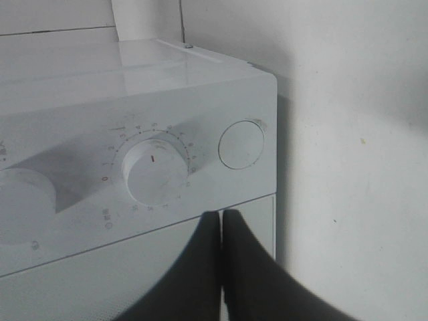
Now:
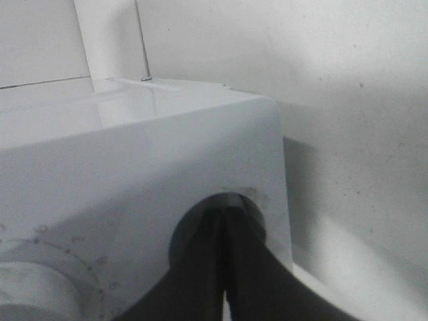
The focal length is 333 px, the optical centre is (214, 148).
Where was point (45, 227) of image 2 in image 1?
[171, 126]
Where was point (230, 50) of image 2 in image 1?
[252, 37]
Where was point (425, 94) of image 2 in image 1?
[339, 81]
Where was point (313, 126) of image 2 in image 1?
[294, 90]
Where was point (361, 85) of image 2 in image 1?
[317, 72]
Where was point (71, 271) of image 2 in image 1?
[178, 147]
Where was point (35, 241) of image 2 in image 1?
[166, 132]
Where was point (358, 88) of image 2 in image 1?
[316, 74]
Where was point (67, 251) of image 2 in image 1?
[177, 138]
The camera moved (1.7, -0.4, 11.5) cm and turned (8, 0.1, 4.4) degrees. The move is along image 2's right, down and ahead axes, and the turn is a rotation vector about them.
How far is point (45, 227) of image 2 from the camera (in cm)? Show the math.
Same point in image 1: (171, 126)
Lens distortion: small
Corrected for the turn = (171, 126) rotated by (-8, -0.1, -4.4) degrees = (171, 176)
Parallax in x = 171 − 45 = 126 px
Pixels from centre = 171 − 214 = -43 px
Depth = (focal length × move right − pixels from centre × move ahead) / parallax = (333 × 1.7 − (-43) × 11.5) / 126 = (566.1 − (-494.5)) / 126 = 1060.6 / 126 = 8.4 cm
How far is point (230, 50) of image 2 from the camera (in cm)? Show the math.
Same point in image 1: (252, 37)
Lens distortion: small
Corrected for the turn = (252, 37) rotated by (-8, -0.1, -4.4) degrees = (243, 84)
Parallax in y = 84 − 50 = 34 px
Pixels from centre = 84 − 148 = -64 px
Depth = (focal length × move down − pixels from centre × move ahead) / parallax = (333 × (-0.4) − (-64) × 11.5) / 34 = (-133.2 − (-736)) / 34 = 602.8 / 34 = 17.7 cm
